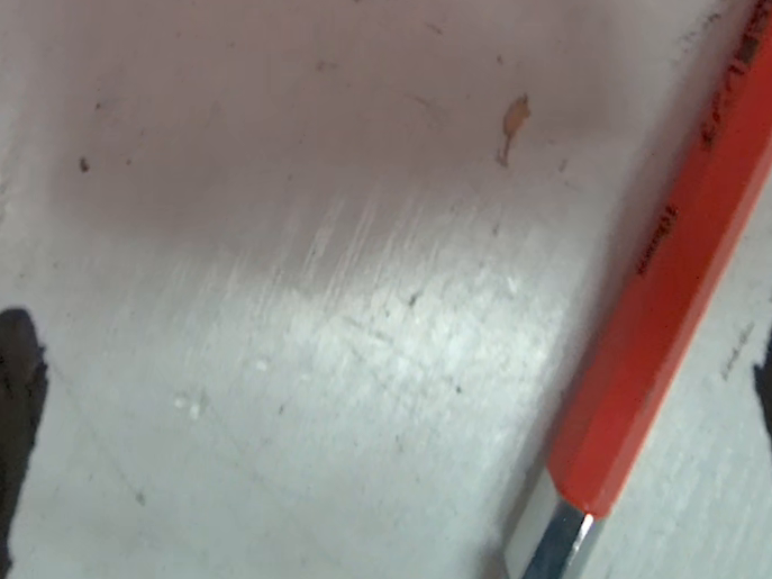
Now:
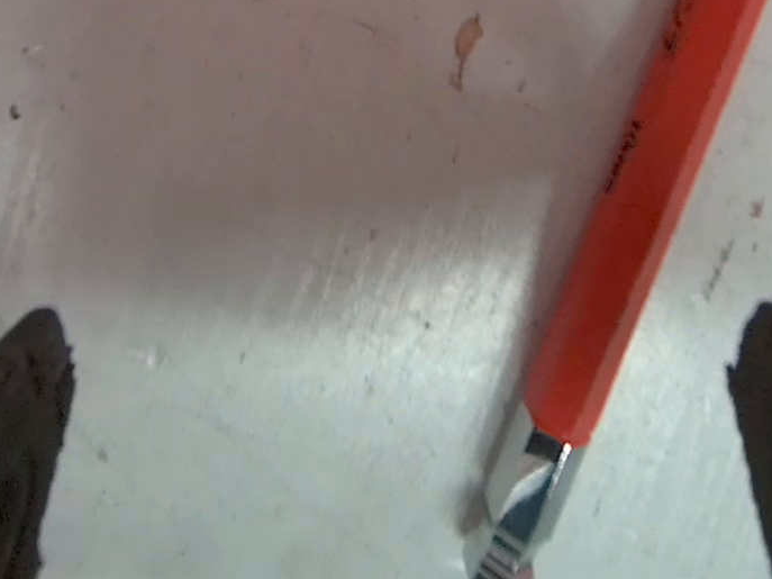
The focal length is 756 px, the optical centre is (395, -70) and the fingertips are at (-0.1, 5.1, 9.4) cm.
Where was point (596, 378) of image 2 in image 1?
[619, 450]
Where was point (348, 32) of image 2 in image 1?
[404, 105]
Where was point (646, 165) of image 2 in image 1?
[680, 245]
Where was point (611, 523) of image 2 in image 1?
out of view
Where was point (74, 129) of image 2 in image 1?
[135, 180]
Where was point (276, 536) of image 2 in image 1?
out of view
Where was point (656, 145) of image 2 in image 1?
[691, 226]
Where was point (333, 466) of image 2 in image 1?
[359, 520]
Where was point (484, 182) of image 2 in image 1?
[522, 255]
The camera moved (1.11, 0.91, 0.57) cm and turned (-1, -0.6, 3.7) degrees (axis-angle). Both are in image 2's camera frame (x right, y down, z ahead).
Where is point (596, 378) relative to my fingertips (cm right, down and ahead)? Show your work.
In image 1: (619, 450)
Lens distortion: small
Without the rotation = (619, 450) rotated by (1, 0.6, -3.7) degrees = (657, 417)
Shift in x = 657 - 596 = 61 px
Pixels from centre = 657 - 395 = 262 px
Depth = (focal length · move right - pixels from centre · move ahead) / shift = (756 · 1.11 - 262 · 0.57) / 61 = (839.16 - 149.34) / 61 = 689.82 / 61 = 11.3 cm
Right of the camera ≈ 3.0 cm
Down from the camera ≈ 6.3 cm
Offset = (right, down, depth) - fingertips = (3.0, 6.3, 11.3) - (-0.1, 5.1, 9.4) = (3.1, 1.2, 1.9) cm
Between the fingers? no
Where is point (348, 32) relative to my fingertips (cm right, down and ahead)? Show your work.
In image 1: (404, 105)
Lens distortion: small
Without the rotation = (404, 105) rotated by (1, 0.6, -3.7) degrees = (423, 90)
Shift in x = 423 - 348 = 75 px
Pixels from centre = 423 - 395 = 28 px
Depth = (focal length · move right - pixels from centre · move ahead) / shift = (756 · 1.11 - 28 · 0.57) / 75 = (839.16 - 15.96) / 75 = 823.2 / 75 = 11.0 cm
Right of the camera = (x - centre x) · depth / focal length = (348 - 395) · 11.0 / 756 = -0.7 cm
Down from the camera = (y - centre y) · depth / focal length = (32 - (-70)) · 11.0 / 756 = 1.5 cm
Offset = (right, down, depth) - fingertips = (-0.7, 1.5, 11.0) - (-0.1, 5.1, 9.4) = (-0.6, -3.6, 1.6) cm
Between the fingers? no
